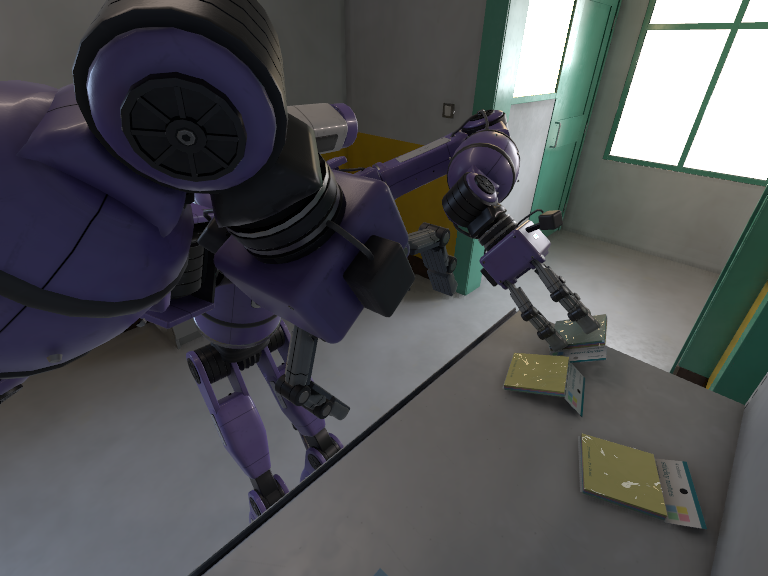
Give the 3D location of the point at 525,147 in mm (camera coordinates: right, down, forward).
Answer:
(1026, -1019, 2879)

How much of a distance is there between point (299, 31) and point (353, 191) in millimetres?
2954

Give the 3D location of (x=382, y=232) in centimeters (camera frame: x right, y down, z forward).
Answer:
(-0.1, -3.3, 23.3)

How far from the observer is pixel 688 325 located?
2.710 metres

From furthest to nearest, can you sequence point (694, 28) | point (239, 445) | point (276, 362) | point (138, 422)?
1. point (694, 28)
2. point (276, 362)
3. point (138, 422)
4. point (239, 445)

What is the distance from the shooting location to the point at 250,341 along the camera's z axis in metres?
0.976

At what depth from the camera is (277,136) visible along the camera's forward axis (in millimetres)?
158

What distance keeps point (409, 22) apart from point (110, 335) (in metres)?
2.862

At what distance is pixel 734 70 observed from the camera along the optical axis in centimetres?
290.6

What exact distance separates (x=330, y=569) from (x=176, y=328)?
2.253 metres

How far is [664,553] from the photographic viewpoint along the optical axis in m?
0.373

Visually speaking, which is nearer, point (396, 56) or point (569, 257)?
point (396, 56)

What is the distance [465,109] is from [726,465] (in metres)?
2.382

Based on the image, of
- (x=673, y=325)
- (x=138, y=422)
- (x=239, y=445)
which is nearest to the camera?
(x=239, y=445)

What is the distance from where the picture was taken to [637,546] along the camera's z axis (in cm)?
37.8

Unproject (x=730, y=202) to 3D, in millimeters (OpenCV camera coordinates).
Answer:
(2751, -679, 3153)

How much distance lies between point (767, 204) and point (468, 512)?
2052mm

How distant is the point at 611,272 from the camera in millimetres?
3351

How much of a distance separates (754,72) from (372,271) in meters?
4.042

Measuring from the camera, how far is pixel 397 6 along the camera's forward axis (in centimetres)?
251.2

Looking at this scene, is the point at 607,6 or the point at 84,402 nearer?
the point at 84,402

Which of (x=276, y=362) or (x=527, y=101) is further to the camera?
(x=527, y=101)

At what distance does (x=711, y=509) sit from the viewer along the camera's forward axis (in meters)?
0.411
